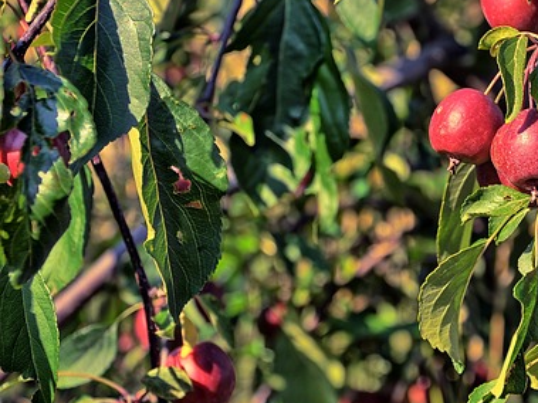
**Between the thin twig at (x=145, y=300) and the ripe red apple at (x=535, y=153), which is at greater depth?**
I think the thin twig.

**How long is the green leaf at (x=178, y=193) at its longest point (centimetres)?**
Looks like 10.3 centimetres.

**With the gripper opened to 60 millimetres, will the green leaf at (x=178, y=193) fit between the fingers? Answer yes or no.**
Yes.

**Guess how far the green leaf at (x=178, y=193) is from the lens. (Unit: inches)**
30.3 inches.

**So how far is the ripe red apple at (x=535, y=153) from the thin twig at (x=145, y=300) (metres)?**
The distance is about 0.239 metres.

